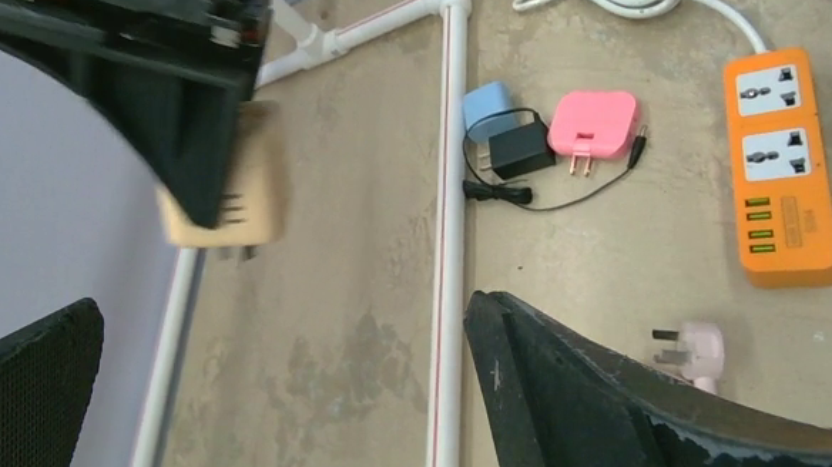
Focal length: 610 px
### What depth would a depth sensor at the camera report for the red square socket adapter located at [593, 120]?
roughly 49.8 centimetres

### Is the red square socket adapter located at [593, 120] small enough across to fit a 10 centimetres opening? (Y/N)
Y

